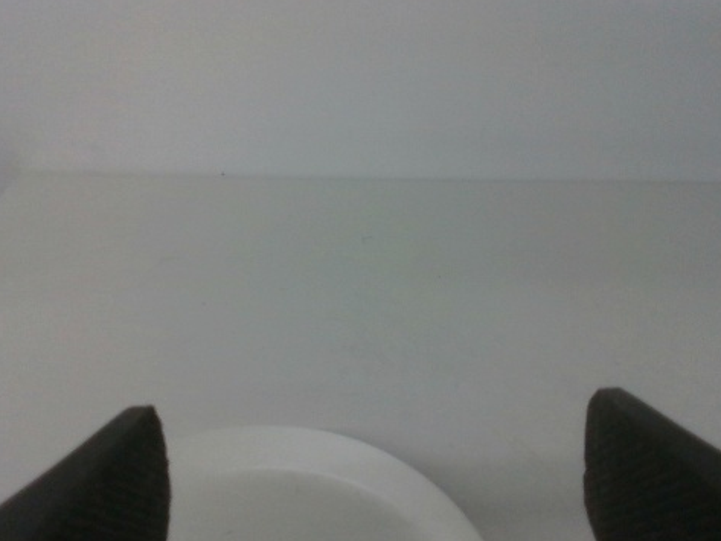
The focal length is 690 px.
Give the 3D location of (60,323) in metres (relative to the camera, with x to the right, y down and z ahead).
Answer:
(-0.184, 0.033, 0.426)

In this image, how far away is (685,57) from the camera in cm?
62.5

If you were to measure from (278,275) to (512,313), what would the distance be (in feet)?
0.54

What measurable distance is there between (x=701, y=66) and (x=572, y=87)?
11.9 cm

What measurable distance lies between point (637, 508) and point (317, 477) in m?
0.23

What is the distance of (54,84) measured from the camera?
59.6 cm

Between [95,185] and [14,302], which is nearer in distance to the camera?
[14,302]

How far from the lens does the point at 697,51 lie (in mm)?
623

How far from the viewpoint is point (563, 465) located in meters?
0.34

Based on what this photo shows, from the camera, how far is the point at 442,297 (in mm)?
471

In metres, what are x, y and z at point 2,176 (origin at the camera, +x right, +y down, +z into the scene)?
(-0.324, -0.086, 0.631)

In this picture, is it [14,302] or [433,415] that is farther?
[14,302]

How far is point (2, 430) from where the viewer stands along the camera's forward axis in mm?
343

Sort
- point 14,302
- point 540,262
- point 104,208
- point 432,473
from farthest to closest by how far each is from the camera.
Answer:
1. point 104,208
2. point 540,262
3. point 14,302
4. point 432,473

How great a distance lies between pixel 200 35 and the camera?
58.5 centimetres

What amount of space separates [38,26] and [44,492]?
0.58 meters

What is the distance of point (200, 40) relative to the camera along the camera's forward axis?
58.8 centimetres

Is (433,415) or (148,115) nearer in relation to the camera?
(433,415)

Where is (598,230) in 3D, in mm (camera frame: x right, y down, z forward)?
(200, -33, 579)

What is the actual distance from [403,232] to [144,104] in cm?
25.6

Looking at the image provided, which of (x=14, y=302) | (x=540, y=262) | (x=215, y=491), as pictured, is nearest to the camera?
(x=215, y=491)

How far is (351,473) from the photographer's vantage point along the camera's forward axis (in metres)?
0.31

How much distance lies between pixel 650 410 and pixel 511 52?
55.8 cm
